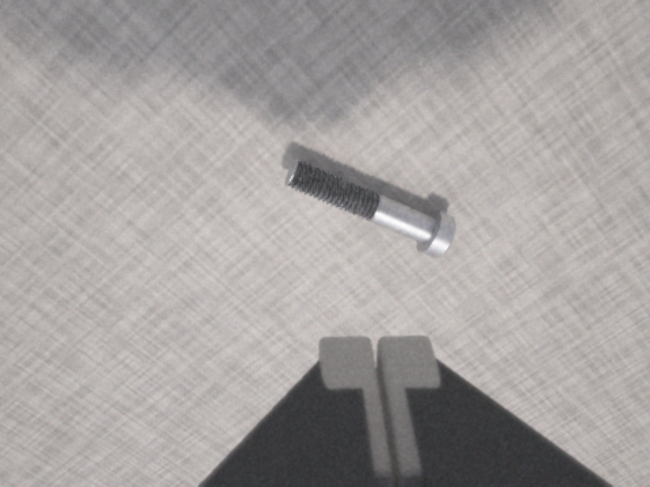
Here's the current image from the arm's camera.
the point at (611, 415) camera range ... 20.7 cm
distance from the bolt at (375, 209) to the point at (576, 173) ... 5.7 cm
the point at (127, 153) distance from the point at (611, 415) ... 18.0 cm
